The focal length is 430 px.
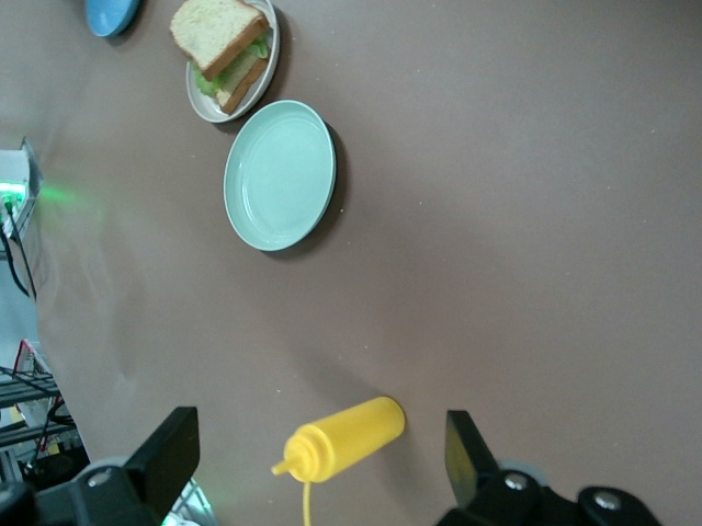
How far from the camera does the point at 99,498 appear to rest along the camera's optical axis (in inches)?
3.84

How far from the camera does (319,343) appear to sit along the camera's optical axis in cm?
53.5

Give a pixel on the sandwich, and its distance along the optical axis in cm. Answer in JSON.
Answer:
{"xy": [219, 33], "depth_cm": 58.0}

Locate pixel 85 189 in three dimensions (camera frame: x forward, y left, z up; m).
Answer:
(0.924, 0.590, 0.167)

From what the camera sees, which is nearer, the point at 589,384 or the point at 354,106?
the point at 589,384

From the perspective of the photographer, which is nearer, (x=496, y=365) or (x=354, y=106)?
(x=496, y=365)

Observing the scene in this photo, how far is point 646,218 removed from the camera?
0.347m

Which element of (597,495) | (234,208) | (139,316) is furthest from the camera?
(139,316)

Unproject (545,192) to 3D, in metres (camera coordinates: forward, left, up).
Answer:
(0.393, -0.178, 0.067)

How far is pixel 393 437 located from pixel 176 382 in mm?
423

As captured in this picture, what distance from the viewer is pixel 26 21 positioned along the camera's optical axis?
1.163m

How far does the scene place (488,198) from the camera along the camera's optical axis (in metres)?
0.423

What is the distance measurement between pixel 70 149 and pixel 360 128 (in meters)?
0.816

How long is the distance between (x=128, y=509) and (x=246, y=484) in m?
0.580

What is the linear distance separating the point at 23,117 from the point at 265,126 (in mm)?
981

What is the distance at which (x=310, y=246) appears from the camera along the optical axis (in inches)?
21.72

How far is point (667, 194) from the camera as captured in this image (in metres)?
0.340

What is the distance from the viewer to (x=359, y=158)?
0.515 m
